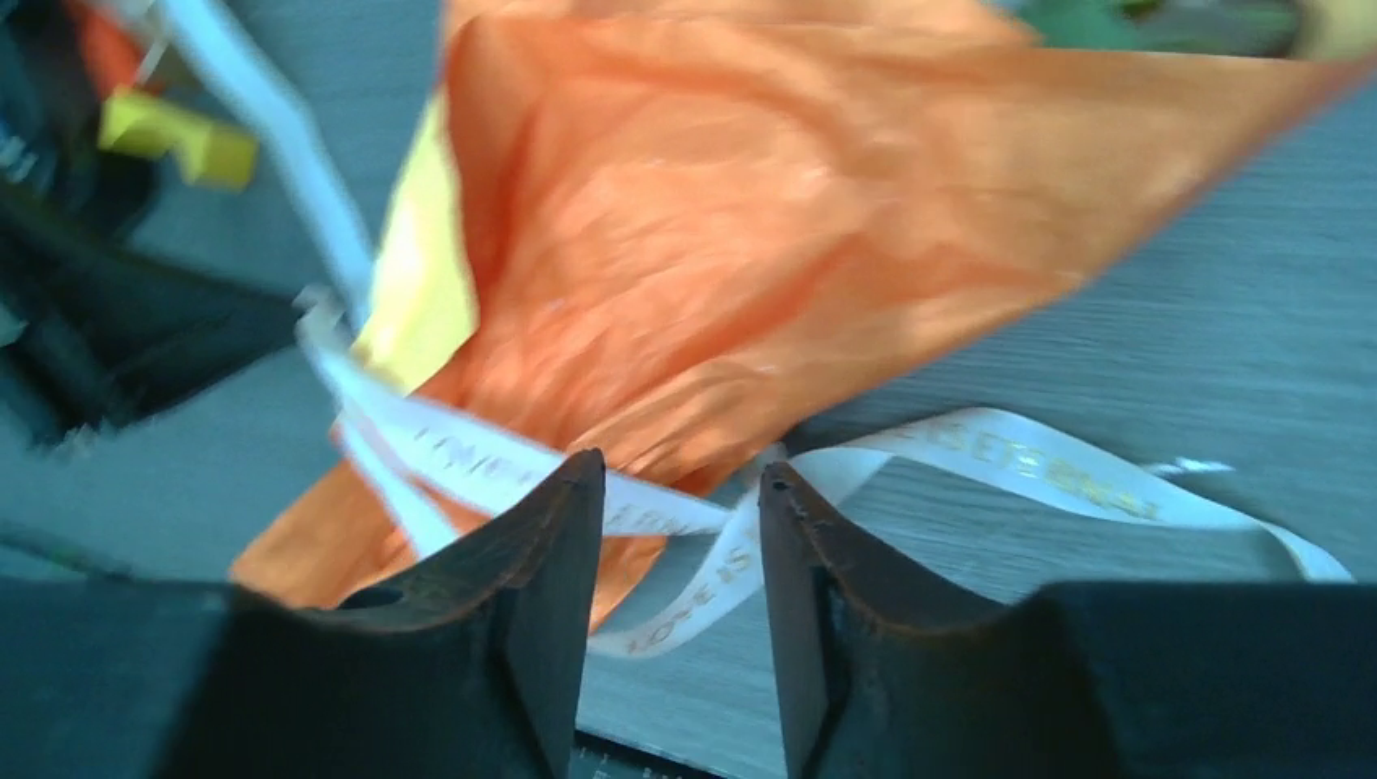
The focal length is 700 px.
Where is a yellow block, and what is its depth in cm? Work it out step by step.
Position in the image: (150, 129)
Opposite edges: (103, 114), (252, 170)
Size in pixels = √((252 - 103)² + (170 - 114)²) = 159 px
Real size ≈ 8.0 cm
Depth = focal length · real size / size in pixels = 700 · 8.0 / 159 = 35.2 cm
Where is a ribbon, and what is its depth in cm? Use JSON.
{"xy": [408, 438], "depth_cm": 22.7}
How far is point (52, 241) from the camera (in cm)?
23.9
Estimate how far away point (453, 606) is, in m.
0.070
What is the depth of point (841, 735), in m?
0.069
